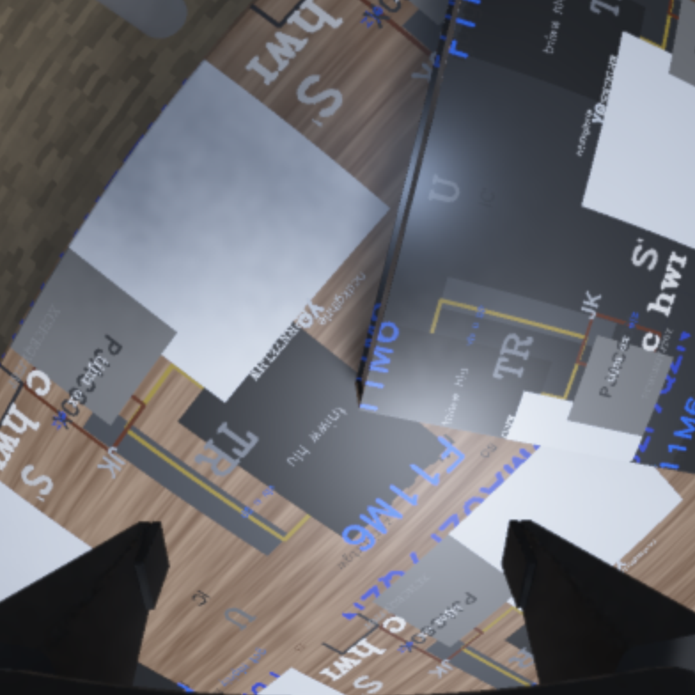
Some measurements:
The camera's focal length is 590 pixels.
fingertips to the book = 13.6 cm
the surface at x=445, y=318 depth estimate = 17.9 cm
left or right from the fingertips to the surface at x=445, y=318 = Right
